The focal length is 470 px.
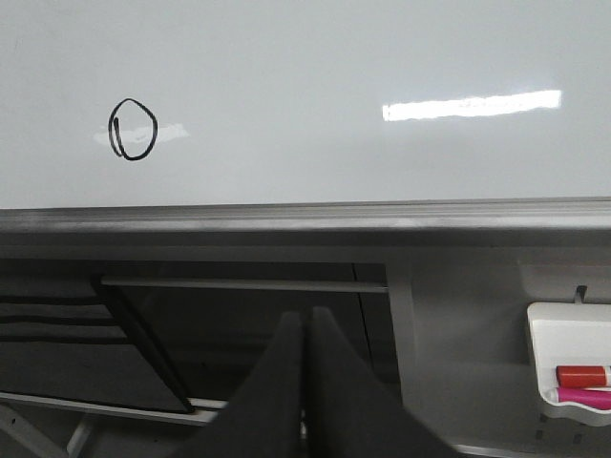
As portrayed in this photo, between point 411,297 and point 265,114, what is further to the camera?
point 411,297

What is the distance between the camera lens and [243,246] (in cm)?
36.8

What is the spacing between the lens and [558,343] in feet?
1.210

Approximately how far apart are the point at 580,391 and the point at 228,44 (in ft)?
1.138

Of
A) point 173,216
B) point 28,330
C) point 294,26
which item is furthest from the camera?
point 28,330

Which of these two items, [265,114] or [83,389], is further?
[83,389]

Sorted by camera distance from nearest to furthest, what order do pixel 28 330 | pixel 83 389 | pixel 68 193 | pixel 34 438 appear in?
pixel 68 193 < pixel 28 330 < pixel 83 389 < pixel 34 438

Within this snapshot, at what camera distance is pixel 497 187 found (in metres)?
0.282

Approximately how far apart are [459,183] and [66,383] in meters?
0.629

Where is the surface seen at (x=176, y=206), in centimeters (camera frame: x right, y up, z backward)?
(-9.8, 0.9, -34.5)

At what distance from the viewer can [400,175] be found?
0.296 meters

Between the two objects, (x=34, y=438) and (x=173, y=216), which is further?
(x=34, y=438)

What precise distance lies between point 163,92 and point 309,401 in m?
0.285

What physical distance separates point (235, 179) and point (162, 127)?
6.5 cm

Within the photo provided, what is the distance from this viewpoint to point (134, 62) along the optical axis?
0.331 m

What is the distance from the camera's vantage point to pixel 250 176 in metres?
0.324

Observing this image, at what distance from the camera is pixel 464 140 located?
28.0 cm

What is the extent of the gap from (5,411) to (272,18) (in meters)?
0.911

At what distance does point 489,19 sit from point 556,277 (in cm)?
20.4

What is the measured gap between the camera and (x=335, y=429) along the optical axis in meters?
0.068

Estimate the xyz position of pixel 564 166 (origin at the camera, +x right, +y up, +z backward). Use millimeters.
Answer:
(146, 30, -269)

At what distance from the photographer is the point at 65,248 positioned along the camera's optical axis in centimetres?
41.8

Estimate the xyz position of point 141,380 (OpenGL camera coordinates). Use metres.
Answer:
(-0.218, -0.210, -0.612)
